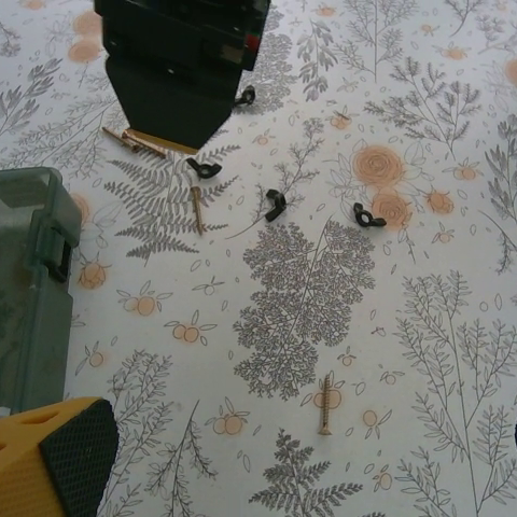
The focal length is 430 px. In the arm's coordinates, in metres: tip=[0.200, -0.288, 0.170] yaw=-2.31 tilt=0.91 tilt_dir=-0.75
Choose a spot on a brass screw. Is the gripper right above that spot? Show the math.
Brass screw: pixel (325, 431)
Going straight down, the gripper lands at: (313, 450)
Error right in the image ≈ 0.007 m
Error up in the image ≈ 0.010 m
Image right, in the arm's axes = (cos(yaw), sin(yaw)) = (cos(-2.31), sin(-2.31)) = (-0.674, -0.739)
Image up, in the arm's axes = (-sin(yaw), cos(yaw)) = (0.739, -0.674)
Move = error right × image right + error up × image up = 0.007 × (-0.674, -0.739) + 0.010 × (0.739, -0.674) = (0.003, -0.012) m
Goal = tip + move = (0.200, -0.288) + (0.003, -0.012) = (0.203, -0.300) m
Distance to move = √(0.003² + (-0.012)²) = 0.012 m
Lined up (within 0.02 m)? 0.012 < 0.02, so yes
